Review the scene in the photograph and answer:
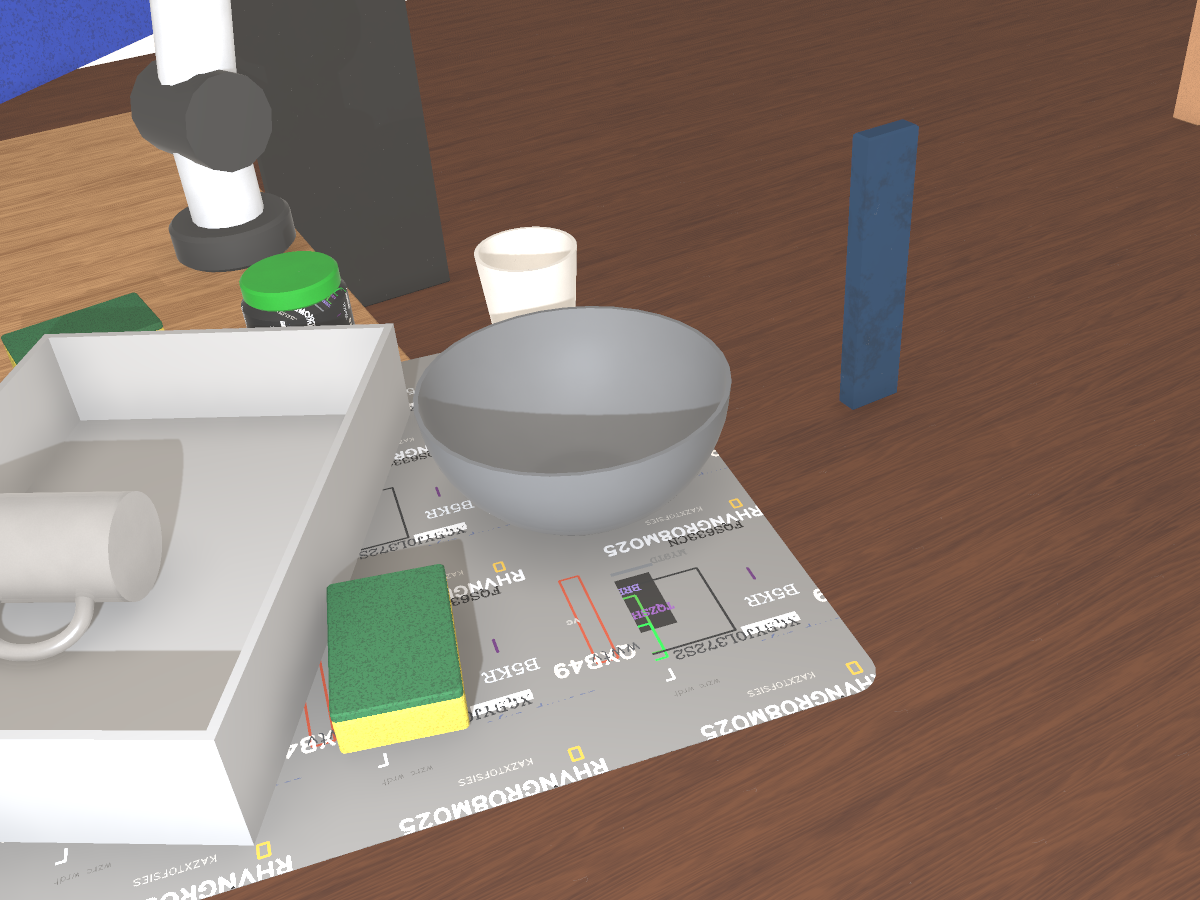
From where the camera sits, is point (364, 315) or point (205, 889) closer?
point (205, 889)

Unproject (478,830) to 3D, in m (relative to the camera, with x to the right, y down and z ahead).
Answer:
(-0.162, 0.507, 1.582)

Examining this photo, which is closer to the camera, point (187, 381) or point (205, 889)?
point (205, 889)

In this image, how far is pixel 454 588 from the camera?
2.350ft

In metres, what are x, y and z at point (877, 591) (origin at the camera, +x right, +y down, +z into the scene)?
(0.445, 0.227, 1.905)

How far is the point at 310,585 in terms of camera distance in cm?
65.9

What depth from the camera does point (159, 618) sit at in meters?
0.709

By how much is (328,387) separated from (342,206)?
193.2 centimetres

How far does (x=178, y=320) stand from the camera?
3.387ft

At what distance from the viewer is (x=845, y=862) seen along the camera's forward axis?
1.502m

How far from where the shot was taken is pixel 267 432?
0.868m

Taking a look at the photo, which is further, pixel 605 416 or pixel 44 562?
pixel 605 416

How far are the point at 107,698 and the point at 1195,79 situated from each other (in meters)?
3.524

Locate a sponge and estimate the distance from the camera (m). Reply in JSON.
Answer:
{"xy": [393, 659], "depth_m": 0.627}

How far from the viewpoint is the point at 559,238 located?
869 millimetres

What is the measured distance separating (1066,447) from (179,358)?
1.762 m

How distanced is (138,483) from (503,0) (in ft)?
15.378

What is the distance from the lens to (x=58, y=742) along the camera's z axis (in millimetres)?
538
